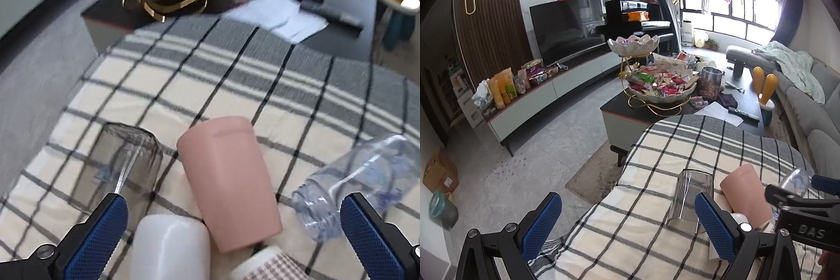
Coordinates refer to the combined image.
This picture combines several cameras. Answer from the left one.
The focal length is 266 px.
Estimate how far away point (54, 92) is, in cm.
93.8
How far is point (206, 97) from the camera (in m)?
0.318
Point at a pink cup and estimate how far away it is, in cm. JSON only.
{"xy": [229, 183], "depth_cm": 20.3}
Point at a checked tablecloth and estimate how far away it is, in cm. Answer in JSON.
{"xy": [272, 92], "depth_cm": 32.2}
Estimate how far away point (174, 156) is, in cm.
27.8
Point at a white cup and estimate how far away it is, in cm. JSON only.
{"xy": [170, 257], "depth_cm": 16.9}
